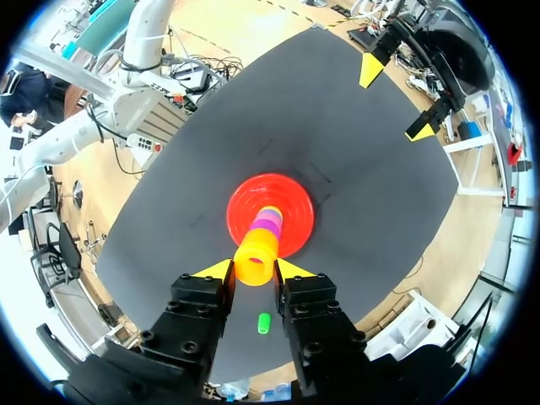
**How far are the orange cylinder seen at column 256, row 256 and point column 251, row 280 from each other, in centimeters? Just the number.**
1.8

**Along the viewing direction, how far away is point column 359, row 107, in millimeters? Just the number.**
317

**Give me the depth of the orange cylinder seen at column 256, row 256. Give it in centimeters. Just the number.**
11.1

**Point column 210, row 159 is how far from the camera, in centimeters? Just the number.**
36.9

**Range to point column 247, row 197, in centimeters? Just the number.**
33.8

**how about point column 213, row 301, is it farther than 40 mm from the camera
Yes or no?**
Yes.

